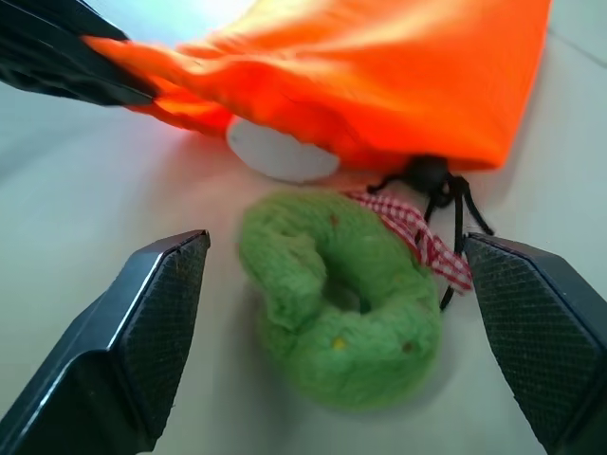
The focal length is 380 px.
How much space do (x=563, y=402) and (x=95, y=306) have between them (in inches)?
3.18

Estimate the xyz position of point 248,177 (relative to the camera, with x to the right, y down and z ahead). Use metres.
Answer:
(-0.021, -0.020, 0.151)

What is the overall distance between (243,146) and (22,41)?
0.224 feet

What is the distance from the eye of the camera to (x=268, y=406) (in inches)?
4.06

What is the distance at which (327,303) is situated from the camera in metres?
0.099

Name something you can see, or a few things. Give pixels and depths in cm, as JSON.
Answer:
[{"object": "white tube", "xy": [282, 154], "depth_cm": 13.4}]

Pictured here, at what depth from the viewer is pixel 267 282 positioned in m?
0.098

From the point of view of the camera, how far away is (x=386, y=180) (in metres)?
0.144

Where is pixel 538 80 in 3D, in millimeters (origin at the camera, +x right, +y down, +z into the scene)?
(119, -73, 184)

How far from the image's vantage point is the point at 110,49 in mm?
109

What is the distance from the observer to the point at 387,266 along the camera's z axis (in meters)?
0.108

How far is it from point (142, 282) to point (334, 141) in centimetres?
7.9

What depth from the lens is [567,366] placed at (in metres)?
0.061

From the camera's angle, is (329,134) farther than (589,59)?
No

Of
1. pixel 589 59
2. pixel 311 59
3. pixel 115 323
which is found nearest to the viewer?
pixel 115 323

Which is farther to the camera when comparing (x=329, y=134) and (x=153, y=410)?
(x=329, y=134)

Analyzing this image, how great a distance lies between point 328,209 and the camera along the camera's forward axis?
0.381 feet

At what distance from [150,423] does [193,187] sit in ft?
0.318
